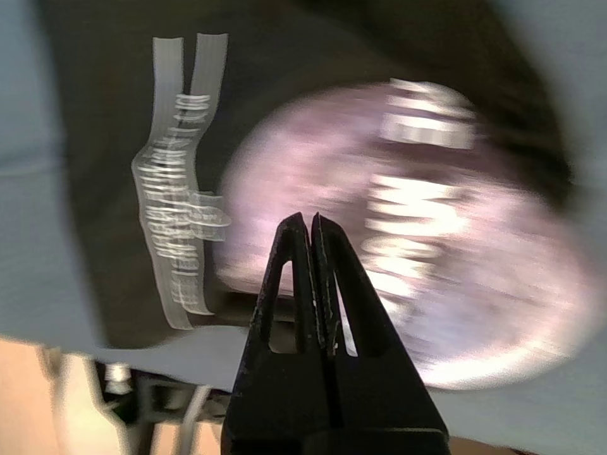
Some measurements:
Q: Tell me the distance from the viewpoint to the surface at (105, 76). Use centimeters. Format: JSON
A: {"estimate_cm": 22.5}
Q: Camera-to-surface at (122, 56) range? Use centimeters. Format: JSON
A: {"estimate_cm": 21.9}
Q: What is the distance between the camera and the surface at (591, 224)? Use centimeters. Format: JSON
A: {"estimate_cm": 24.3}
Q: Check if the surface at (95, 244) is closer to camera than the surface at (191, 112). Format: JSON
A: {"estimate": false}
Q: Where along the depth axis is the surface at (545, 91), counting from the camera? Use centimeters. Format: JSON
A: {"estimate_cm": 21.6}
Q: distance from camera to the surface at (510, 26)? Use centimeters. Format: JSON
A: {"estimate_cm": 20.6}
